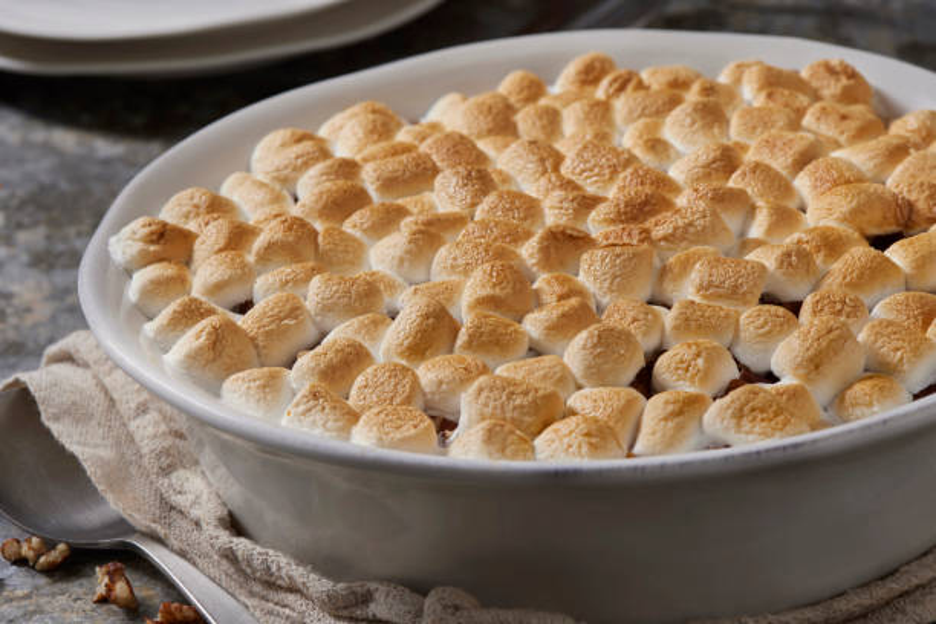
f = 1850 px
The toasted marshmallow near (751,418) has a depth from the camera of 15.5 inches.
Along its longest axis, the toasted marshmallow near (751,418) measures 0.9 inches.
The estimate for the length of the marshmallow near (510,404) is 0.9 inches.
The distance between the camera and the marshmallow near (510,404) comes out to 15.8 inches.
